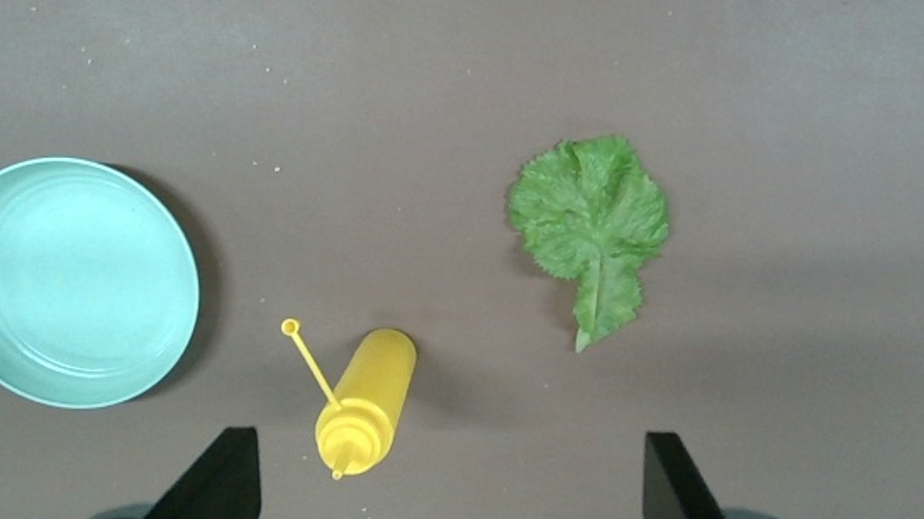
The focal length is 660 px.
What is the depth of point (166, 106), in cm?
50.9
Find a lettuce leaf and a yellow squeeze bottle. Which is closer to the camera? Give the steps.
Lettuce leaf: pixel (585, 204), depth ≈ 51.1 cm
Yellow squeeze bottle: pixel (358, 418), depth ≈ 38.8 cm
Compare the depths: 38.8 < 51.1
Closer to the camera: yellow squeeze bottle
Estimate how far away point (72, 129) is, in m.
0.511
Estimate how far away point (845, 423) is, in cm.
54.6
